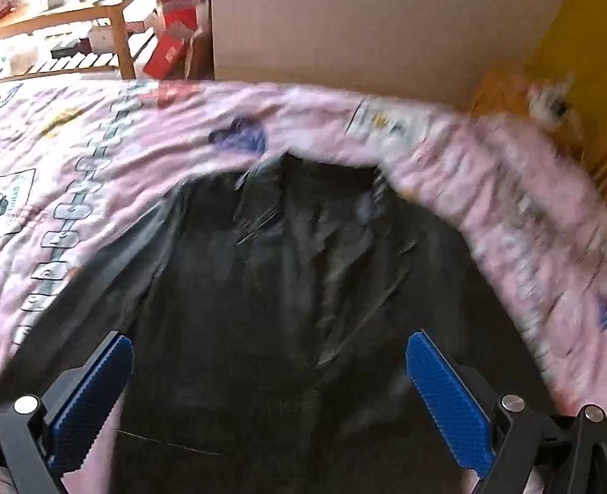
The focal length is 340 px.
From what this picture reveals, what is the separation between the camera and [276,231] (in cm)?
54.9

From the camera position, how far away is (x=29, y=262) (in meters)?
0.446

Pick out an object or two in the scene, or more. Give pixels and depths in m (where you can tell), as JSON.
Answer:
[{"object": "jacket", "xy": [297, 310], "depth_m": 0.491}, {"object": "pink quilt", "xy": [62, 162], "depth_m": 0.559}, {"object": "wooden shelf", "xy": [62, 30]}]

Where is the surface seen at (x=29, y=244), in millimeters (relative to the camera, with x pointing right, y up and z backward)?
(-488, 1, -461)

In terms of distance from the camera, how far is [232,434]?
0.393 m

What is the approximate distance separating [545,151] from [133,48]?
178.3cm

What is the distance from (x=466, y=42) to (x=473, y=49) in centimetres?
5.0

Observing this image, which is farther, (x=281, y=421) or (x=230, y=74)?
(x=230, y=74)

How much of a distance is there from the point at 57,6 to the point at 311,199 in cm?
152.4

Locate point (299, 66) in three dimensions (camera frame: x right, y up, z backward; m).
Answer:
(-0.005, 0.789, -1.333)

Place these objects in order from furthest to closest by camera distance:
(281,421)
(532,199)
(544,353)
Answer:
1. (532,199)
2. (544,353)
3. (281,421)

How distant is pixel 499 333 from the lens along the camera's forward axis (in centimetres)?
51.9

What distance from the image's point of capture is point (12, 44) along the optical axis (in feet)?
3.611

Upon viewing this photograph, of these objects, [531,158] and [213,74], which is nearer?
[531,158]

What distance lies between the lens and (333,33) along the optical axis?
1.189m

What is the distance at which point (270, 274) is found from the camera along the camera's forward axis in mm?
511

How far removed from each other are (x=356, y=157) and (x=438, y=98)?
1.056m

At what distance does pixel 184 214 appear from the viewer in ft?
1.708
